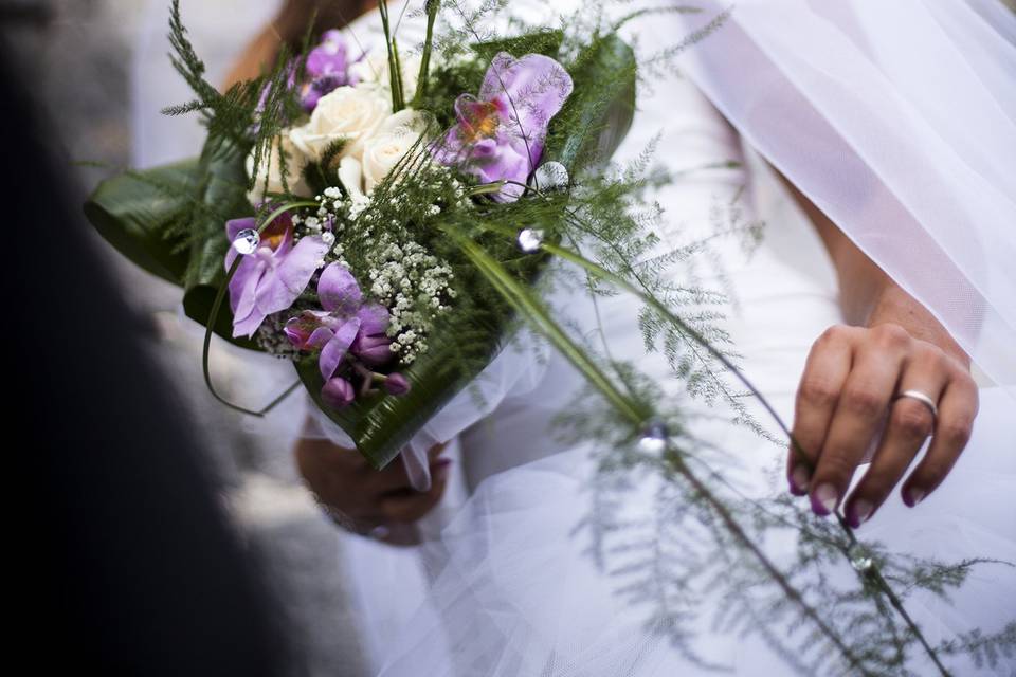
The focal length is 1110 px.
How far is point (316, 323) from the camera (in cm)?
66.5
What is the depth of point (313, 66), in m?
0.73
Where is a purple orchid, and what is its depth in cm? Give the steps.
Position in the image: (506, 121)
Edge pixels: (471, 172), (548, 57)
Span in the image = √((548 − 471)² + (172 − 57)²) = 138 px
True span ≈ 8.3 cm
Distance from the camera = focal length × true span / span in the image = 1110 × 8.3 / 138 = 66.8 cm
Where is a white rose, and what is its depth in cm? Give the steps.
Position in the image: (341, 121)
Edge pixels: (296, 145), (386, 98)
Span in the image = √((386 − 296)² + (145 − 98)²) = 102 px
True span ≈ 6.3 cm
Distance from the camera = focal length × true span / span in the image = 1110 × 6.3 / 102 = 68.6 cm
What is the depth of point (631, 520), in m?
0.68
